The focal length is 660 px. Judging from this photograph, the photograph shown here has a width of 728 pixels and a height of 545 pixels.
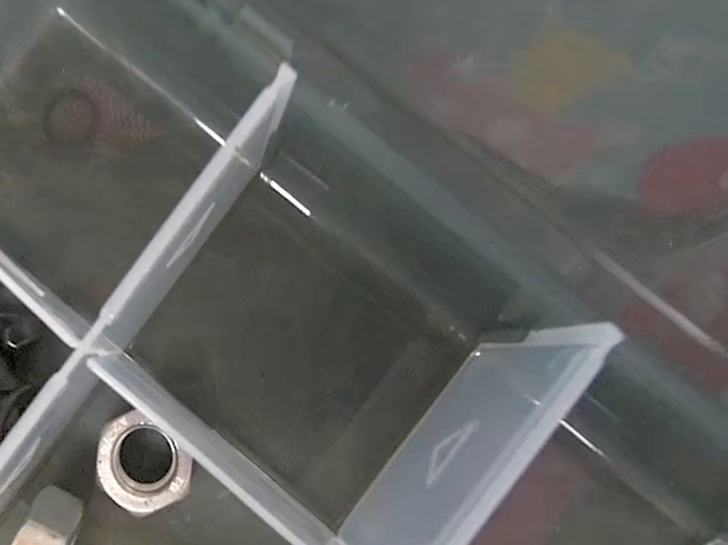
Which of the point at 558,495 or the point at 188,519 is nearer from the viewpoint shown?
the point at 188,519

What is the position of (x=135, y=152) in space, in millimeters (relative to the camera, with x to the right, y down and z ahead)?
(-61, -31, 174)

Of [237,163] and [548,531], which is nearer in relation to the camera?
[237,163]

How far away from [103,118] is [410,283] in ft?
0.30

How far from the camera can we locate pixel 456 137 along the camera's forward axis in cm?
19.7

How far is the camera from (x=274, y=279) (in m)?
0.18

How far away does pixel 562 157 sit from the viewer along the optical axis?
20.4 cm

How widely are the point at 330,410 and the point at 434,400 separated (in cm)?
2.7

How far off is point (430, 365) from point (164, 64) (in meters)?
0.10

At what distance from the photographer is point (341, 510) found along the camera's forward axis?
17.5 cm

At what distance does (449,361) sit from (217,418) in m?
0.06

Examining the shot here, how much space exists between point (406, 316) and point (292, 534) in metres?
0.08

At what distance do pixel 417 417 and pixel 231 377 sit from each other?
0.05 meters

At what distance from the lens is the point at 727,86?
0.22 metres

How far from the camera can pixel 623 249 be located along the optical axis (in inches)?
8.04

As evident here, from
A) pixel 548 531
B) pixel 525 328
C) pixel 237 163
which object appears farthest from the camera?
pixel 548 531

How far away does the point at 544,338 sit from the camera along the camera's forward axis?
0.15 metres

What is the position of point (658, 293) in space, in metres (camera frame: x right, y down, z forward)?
(0.071, 0.007, 0.205)

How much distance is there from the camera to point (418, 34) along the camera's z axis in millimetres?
198

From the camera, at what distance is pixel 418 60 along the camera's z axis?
7.75 inches

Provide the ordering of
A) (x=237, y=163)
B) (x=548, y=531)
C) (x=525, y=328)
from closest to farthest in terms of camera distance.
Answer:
(x=237, y=163) → (x=525, y=328) → (x=548, y=531)

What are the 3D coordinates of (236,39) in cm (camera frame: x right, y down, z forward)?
(-2.7, -4.4, 13.9)
